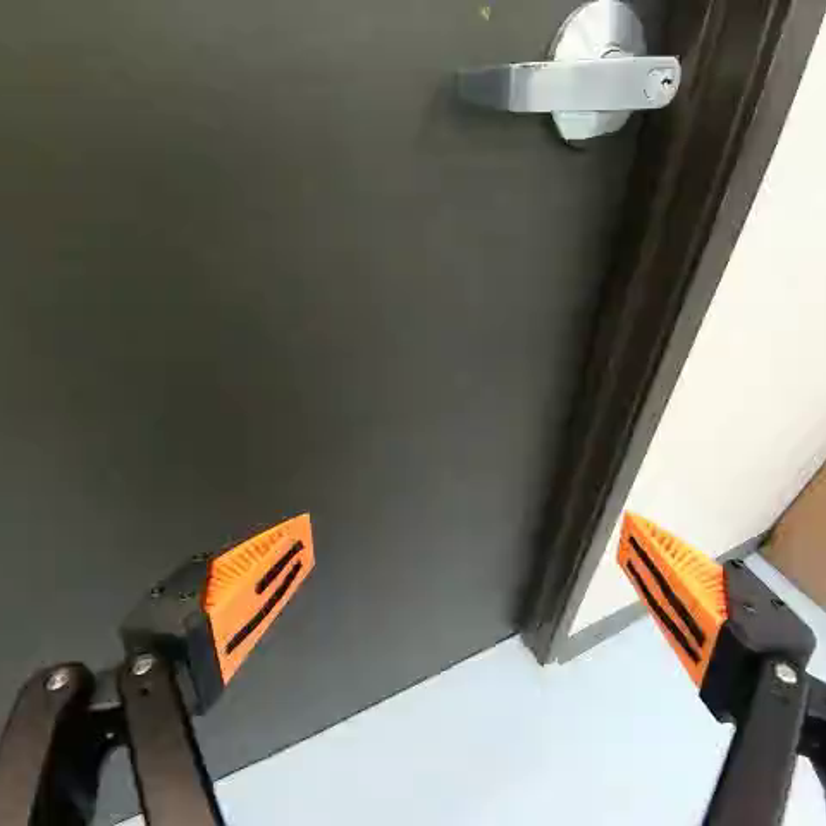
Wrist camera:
A ruler laid along the silver metal lever handle at (x=606, y=85) would read about 142 millimetres.
The dark brown doorframe at (x=706, y=147) and the silver metal lever handle at (x=606, y=85) sit about 120 millimetres from each other.
